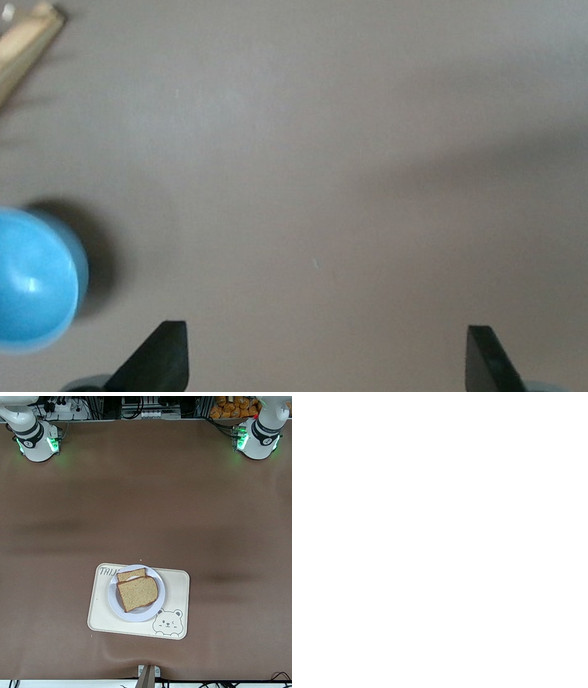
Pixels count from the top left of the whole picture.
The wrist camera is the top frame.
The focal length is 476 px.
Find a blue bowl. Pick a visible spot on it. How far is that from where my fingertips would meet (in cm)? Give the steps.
Where the fingertips would meet: pixel (328, 350), depth ≈ 16.4 cm
Blue bowl: pixel (14, 282), depth ≈ 47.1 cm
Ahead = object depth − fingertip depth = 47.1 − 16.4 = 30.7 cm
Right of the fingertips ≈ -33.5 cm
Down from the fingertips ≈ 4.9 cm
Total distance = √(ahead² + right² + down²) = √(30.7² + (-33.5)² + 4.9²) = 45.7 cm
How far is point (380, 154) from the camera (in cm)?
46.8
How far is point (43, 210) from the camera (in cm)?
47.6
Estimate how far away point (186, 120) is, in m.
0.462
